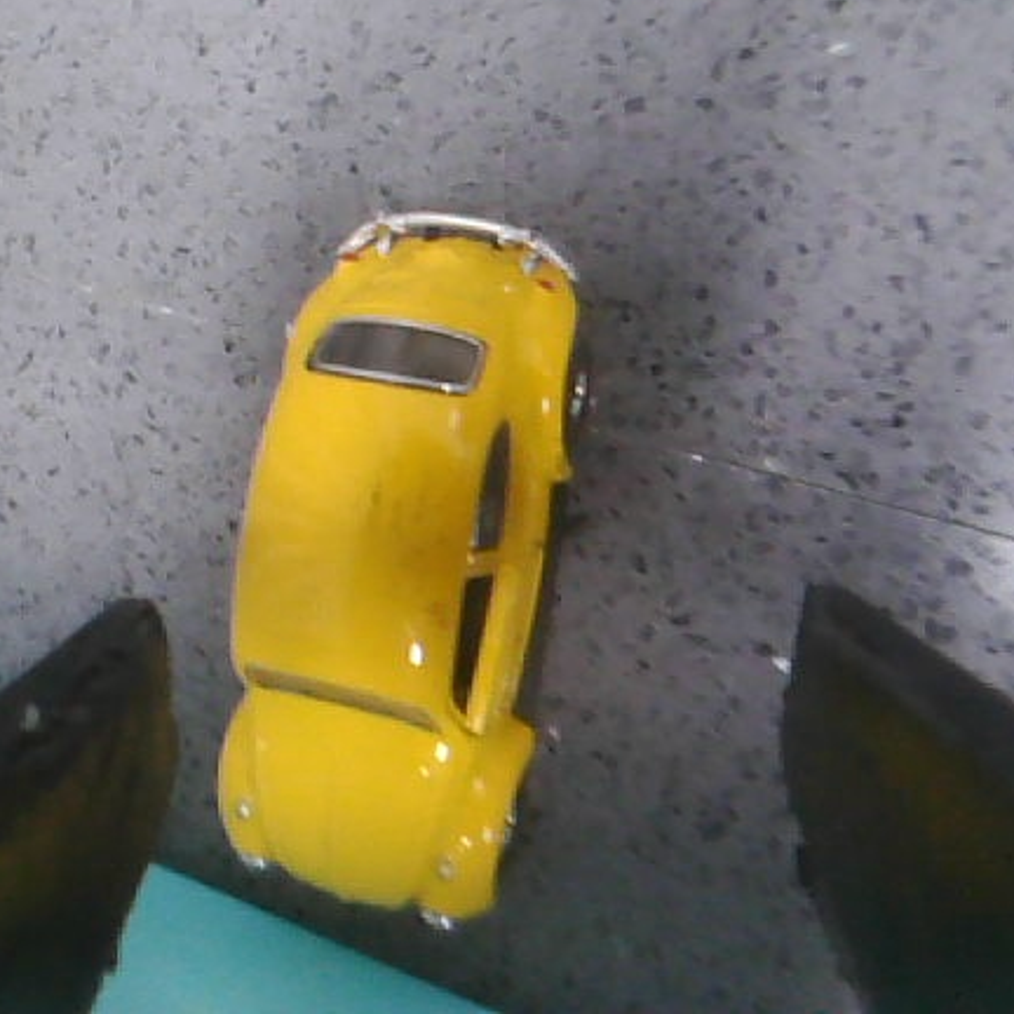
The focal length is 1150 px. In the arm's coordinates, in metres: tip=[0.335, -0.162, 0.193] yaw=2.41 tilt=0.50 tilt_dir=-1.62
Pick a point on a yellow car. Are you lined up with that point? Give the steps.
Yellow car: pixel (411, 461)
Where the gripper would land: (607, 617)
Offset right in the image ~ -0.021 m
Offset up in the image ~ 0.025 m
Image right, in the arm's axes = (cos(yaw), sin(yaw)) = (cos(2.41), sin(2.41)) = (-0.744, 0.668)
Image up, in the arm's axes = (-sin(yaw), cos(yaw)) = (-0.668, -0.744)
Move = offset right * image right + offset up * image up = -0.021 * (-0.744, 0.668) + 0.025 * (-0.668, -0.744) = (-0.001, -0.033) m
Goal = tip + move = (0.335, -0.162) + (-0.001, -0.033) = (0.334, -0.195) m
Length of the move = sqrt((-0.001)**2 + (-0.033)**2) = 0.033 m
Lined up (within 0.02 m)? 0.033 >= 0.02, so no
